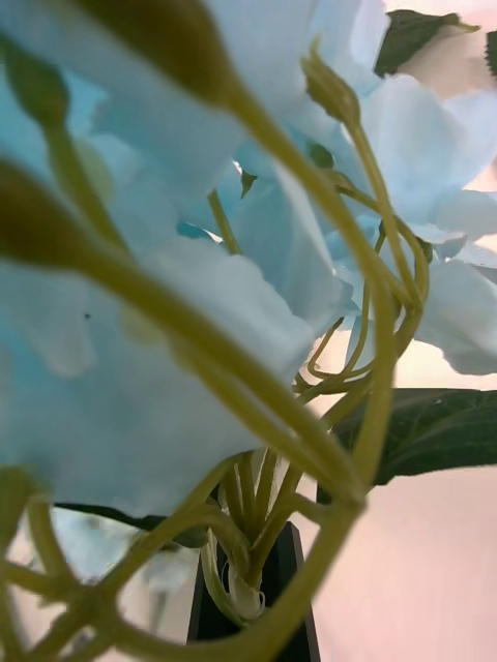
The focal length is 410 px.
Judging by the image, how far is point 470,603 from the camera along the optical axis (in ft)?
0.746

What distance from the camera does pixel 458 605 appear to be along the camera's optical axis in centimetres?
23.0

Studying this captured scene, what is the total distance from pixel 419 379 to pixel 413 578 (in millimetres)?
119

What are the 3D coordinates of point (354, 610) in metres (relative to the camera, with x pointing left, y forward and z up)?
(-0.070, 0.252, -0.175)

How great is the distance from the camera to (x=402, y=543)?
0.800 ft

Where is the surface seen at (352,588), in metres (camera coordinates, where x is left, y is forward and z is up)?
(-0.069, 0.254, -0.161)

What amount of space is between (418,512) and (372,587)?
0.185 feet

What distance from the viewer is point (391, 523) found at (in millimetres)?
247

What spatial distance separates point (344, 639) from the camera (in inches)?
9.98

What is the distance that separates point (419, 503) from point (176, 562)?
183mm

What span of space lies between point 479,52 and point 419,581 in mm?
316

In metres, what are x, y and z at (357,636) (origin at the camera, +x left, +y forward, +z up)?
(-0.071, 0.250, -0.190)

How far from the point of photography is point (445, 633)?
23.1 centimetres

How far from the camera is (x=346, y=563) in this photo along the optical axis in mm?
256

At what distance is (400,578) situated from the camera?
24.3 cm

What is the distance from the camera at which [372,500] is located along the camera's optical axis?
253 mm
